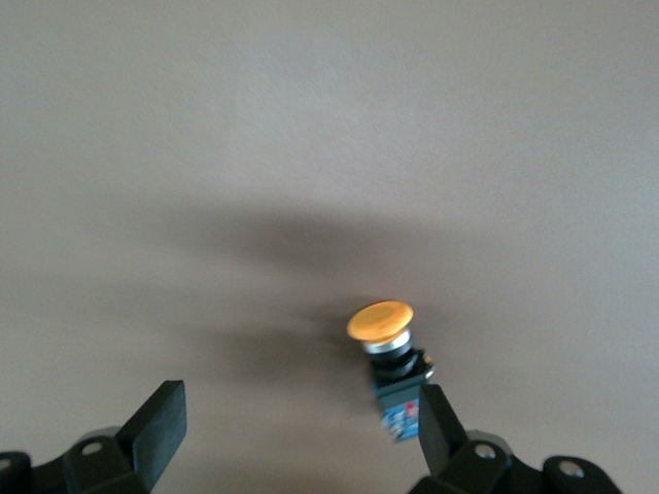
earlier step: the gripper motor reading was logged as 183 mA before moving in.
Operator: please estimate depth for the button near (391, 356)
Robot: 23.2 cm
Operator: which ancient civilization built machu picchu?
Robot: the inca
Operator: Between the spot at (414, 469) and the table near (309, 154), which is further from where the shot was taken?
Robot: the spot at (414, 469)
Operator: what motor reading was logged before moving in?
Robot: 183 mA
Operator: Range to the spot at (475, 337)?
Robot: 26.0 cm
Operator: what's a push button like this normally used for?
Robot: it's pressed by hand to switch or trigger something in an electrical circuit.
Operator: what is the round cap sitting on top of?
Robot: a silver ring and black body
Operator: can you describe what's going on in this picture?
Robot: a push button with a yellow-orange cap is on a plain, pale surface, with soft shadows around it. two black gripper fingers reach in from the bottom corners, and the right one partly overlaps the button's lower end.
